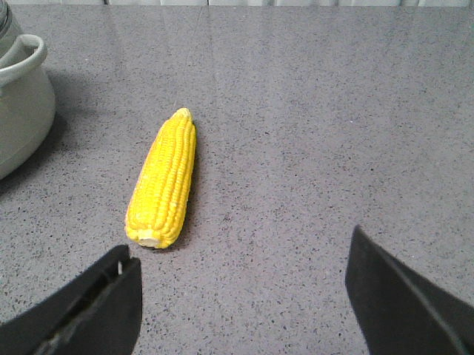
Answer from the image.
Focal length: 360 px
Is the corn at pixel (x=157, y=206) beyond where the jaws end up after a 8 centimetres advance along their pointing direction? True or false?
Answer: True.
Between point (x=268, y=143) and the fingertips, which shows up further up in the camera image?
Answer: Point (x=268, y=143).
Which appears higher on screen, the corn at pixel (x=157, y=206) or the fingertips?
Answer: The corn at pixel (x=157, y=206).
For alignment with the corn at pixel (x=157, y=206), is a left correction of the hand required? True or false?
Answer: True.
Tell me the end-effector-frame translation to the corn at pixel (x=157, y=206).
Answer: Left by 7.1 centimetres / down by 7.0 centimetres / forward by 18.5 centimetres.
